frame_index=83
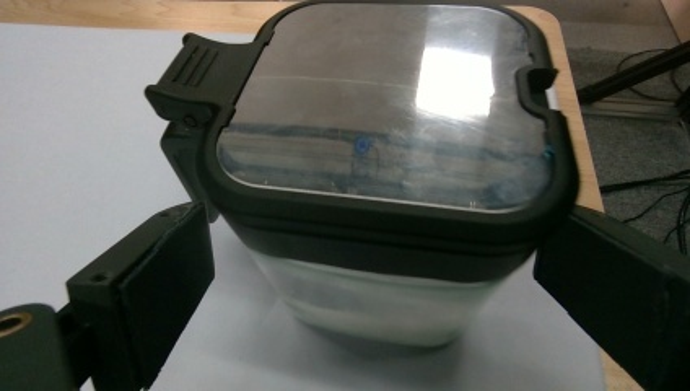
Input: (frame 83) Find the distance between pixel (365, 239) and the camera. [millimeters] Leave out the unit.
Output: 70
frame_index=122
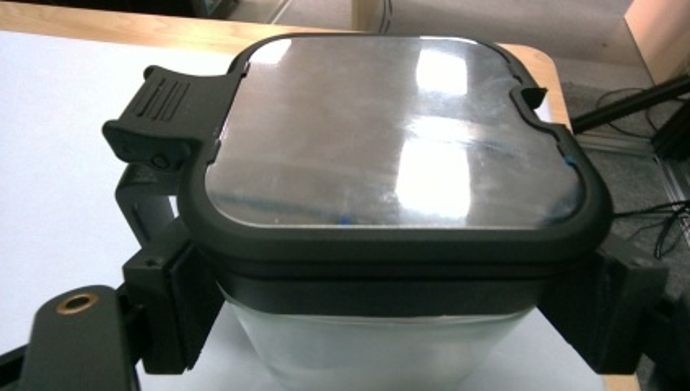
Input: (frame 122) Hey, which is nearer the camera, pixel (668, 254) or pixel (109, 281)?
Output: pixel (109, 281)
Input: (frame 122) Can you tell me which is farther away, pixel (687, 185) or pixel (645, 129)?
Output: pixel (645, 129)
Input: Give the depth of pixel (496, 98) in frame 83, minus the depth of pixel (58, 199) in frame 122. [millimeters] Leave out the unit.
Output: -99
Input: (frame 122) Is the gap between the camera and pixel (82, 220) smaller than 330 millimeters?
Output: Yep
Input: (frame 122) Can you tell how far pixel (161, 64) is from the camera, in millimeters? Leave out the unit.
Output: 253
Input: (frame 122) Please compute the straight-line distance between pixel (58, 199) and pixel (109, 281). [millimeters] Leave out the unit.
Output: 64
